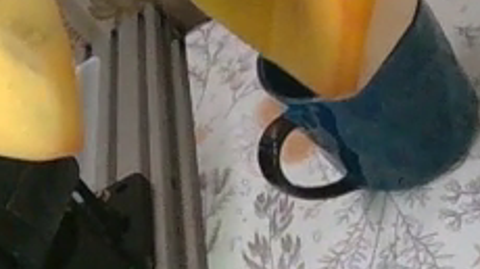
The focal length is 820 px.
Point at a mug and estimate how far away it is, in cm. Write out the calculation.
Location: (393, 109)
Opposite edges: (258, 153), (464, 77)
Apparent size = √((464 - 258)² + (153 - 77)²) = 220 px
True size ≈ 11.1 cm
Distance from the camera = focal length × true size / apparent size = 820 × 11.1 / 220 = 41.4 cm
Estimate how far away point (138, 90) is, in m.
0.654
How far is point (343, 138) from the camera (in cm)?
40.0
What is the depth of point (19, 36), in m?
0.078
